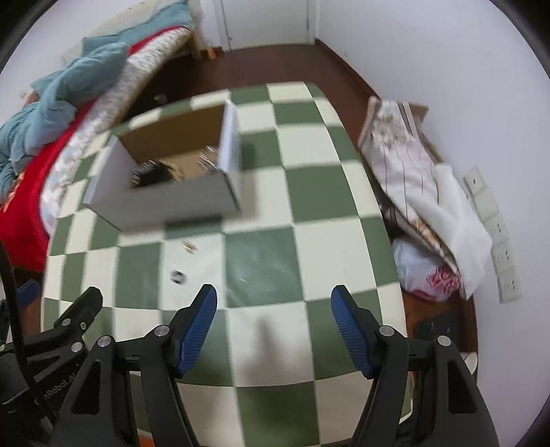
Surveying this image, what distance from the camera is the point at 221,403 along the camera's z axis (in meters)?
0.154

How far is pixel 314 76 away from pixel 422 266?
1.365 m

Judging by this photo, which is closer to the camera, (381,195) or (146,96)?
(381,195)

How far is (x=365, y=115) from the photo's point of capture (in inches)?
37.95

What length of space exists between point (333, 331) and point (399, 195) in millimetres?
499

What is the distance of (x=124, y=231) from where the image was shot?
0.772ft

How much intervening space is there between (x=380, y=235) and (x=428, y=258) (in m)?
0.429

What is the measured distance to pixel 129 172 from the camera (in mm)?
258

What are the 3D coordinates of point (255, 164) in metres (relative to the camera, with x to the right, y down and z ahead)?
(-0.023, -0.089, 0.262)

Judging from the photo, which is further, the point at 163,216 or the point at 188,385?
the point at 163,216

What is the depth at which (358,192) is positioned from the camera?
23.8 centimetres

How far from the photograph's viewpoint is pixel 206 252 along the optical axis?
21.8 centimetres

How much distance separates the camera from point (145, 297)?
0.655ft

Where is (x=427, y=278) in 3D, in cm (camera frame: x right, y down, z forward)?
(43.5, 12.7, 47.5)

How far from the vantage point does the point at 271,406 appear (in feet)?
0.500

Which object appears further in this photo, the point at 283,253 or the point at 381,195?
the point at 381,195

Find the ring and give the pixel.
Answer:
(178, 276)

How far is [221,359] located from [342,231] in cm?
18.1
